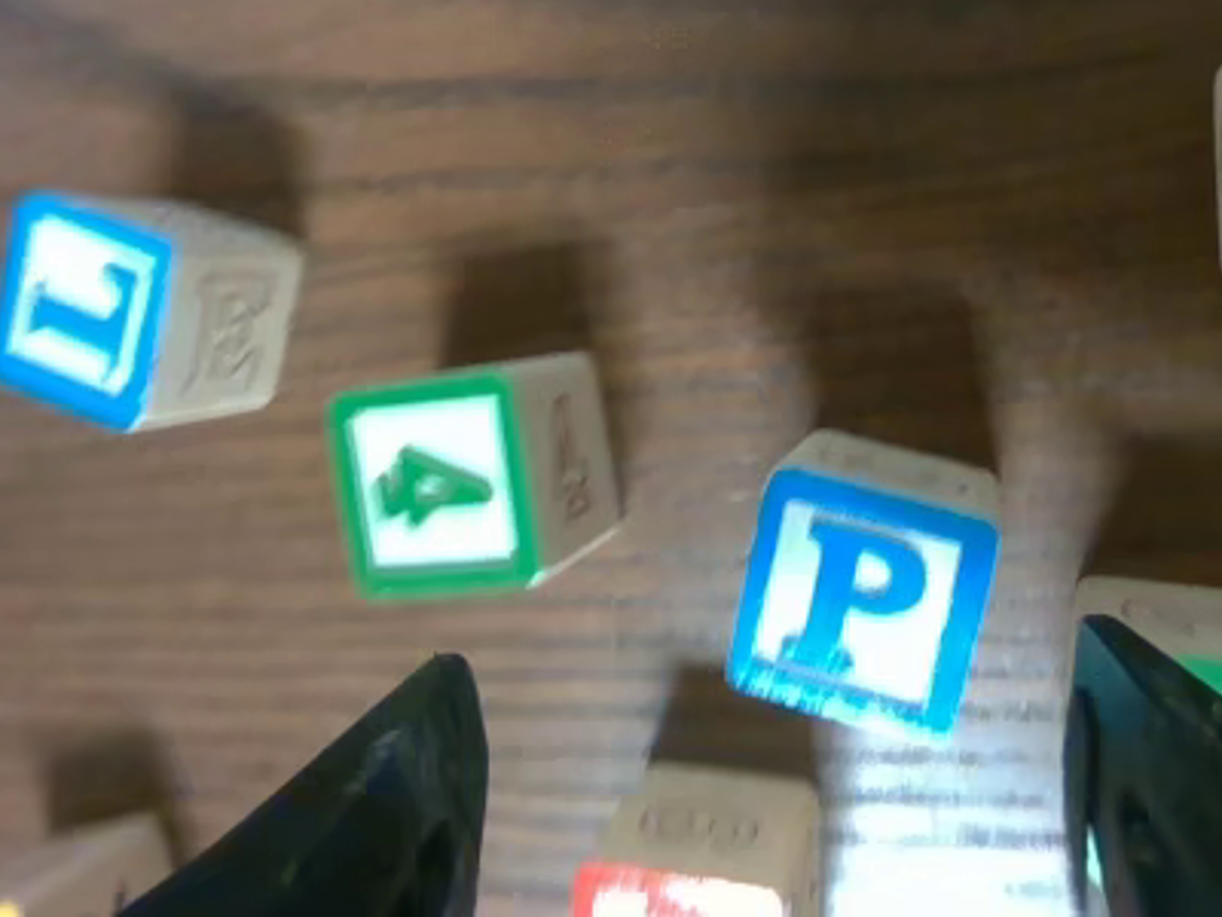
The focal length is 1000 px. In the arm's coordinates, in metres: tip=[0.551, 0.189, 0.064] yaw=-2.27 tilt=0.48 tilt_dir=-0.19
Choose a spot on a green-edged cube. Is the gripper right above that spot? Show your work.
Green-edged cube: pixel (475, 463)
Spot straight below the gripper: (811, 632)
Offset right in the picture ≈ -0.046 m
Offset up in the picture ≈ 0.021 m
Picture right, in the arm's axes = (cos(yaw), sin(yaw)) = (cos(-2.27), sin(-2.27)) = (-0.644, -0.765)
Picture up, in the arm's axes = (-sin(yaw), cos(yaw)) = (0.765, -0.644)
Move = offset right * picture right + offset up * picture up = -0.046 * (-0.644, -0.765) + 0.021 * (0.765, -0.644) = (0.046, 0.022) m
Target = tip + move = (0.551, 0.189) + (0.046, 0.022) = (0.597, 0.211) m
Length of the move = sqrt(0.046^2 + 0.022^2) = 0.051 m
Lined up (within 0.02 m)? 0.051 >= 0.02, so no
